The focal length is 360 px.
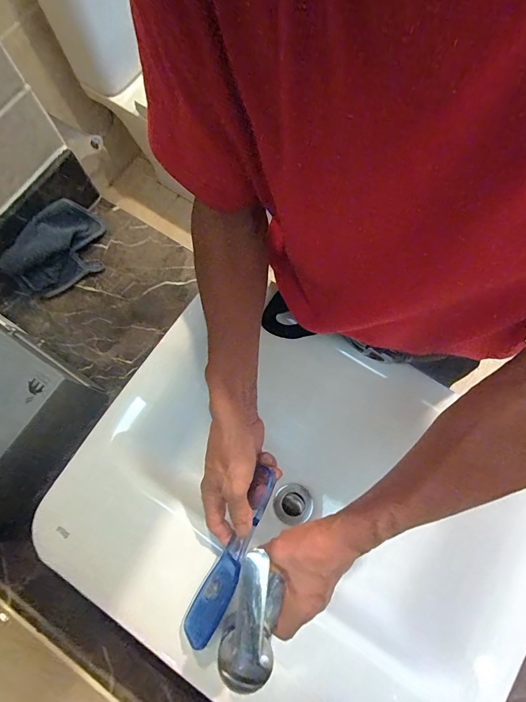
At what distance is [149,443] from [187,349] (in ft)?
0.45

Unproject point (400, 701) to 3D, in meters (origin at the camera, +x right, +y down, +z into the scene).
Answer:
(0.148, 0.379, 0.378)

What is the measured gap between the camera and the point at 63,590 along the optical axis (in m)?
0.45

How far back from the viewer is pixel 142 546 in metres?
0.43

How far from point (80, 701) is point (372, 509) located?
0.34 meters

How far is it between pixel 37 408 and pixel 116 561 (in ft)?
0.67

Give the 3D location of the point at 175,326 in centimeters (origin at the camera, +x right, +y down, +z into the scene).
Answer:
(-11.9, -3.2, 49.2)

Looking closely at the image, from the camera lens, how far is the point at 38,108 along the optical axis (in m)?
0.50

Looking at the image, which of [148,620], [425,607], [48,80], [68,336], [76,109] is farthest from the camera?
[76,109]

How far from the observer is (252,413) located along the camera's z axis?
1.222 feet

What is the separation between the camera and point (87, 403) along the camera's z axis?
0.52 metres

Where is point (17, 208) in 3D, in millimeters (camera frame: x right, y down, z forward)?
(-358, -206, 536)

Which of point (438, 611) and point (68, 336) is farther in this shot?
point (68, 336)

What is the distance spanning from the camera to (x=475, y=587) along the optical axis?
1.404ft

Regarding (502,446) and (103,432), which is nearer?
(502,446)

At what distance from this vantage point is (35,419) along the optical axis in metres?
0.44

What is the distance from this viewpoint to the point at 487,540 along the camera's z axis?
0.45 meters

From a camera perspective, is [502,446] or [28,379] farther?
[28,379]

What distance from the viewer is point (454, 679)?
379 mm

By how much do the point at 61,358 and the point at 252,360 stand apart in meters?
0.35

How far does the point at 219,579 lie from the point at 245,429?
0.17 meters

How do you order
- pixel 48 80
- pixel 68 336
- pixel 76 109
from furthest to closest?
pixel 76 109
pixel 48 80
pixel 68 336

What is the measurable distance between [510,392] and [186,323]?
0.38 m
